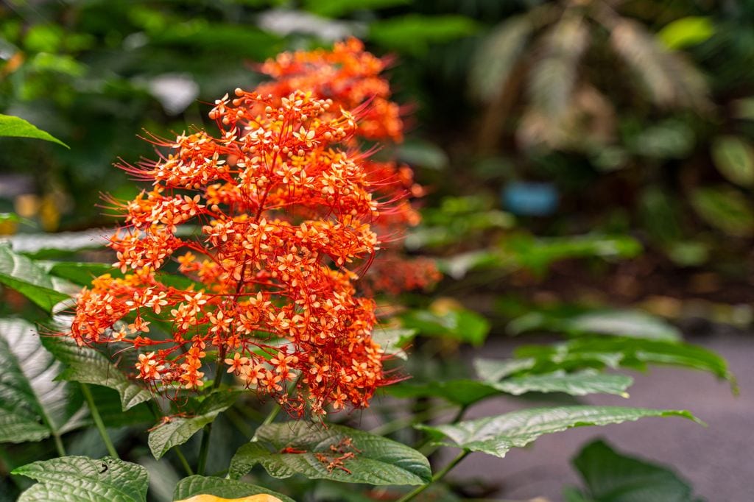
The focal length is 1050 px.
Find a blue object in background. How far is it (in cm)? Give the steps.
Position in the image: (530, 198)
Endpoints: (501, 196), (557, 200)
Span in pixels = sqrt((557 - 501)**2 + (200 - 196)**2) = 56 px
Actual span ~ 15.6 cm
Distance from the camera = focal length * actual span / span in pixels = 1050 * 15.6 / 56 = 292.5 cm
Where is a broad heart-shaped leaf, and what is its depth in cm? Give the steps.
Position in the image: (538, 425)
Endpoints: (423, 429), (690, 413)
Span in pixels = sqrt((690 - 423)**2 + (429 - 413)**2) = 267 px
Actual span ~ 19.8 cm
Distance from the camera = focal length * actual span / span in pixels = 1050 * 19.8 / 267 = 77.9 cm
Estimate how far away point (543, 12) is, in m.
3.456
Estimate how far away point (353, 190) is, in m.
0.715
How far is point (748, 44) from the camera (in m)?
3.287
